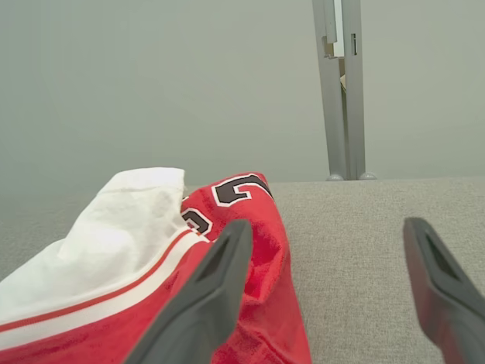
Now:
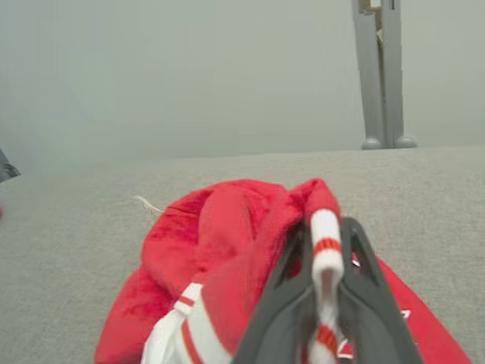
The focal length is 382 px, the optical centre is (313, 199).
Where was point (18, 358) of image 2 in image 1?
out of view
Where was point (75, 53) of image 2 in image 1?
[37, 82]
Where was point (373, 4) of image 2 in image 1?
[337, 51]
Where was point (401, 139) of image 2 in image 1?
[364, 175]
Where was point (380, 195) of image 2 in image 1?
[345, 219]
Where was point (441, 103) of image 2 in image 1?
[400, 143]
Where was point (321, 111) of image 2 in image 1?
[287, 147]
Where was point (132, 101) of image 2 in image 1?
[93, 132]
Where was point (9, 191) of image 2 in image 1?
out of view
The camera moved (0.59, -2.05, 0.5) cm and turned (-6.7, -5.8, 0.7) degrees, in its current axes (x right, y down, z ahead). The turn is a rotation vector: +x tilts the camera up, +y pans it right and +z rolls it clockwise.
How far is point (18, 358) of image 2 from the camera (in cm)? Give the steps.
In image 1: out of view, so can't triangulate
Depth by eye ≈ 27.5 cm
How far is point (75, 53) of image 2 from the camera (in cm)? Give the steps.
In image 1: (37, 82)
Lens distortion: too large to triangulate
Depth by eye ≈ 77.5 cm
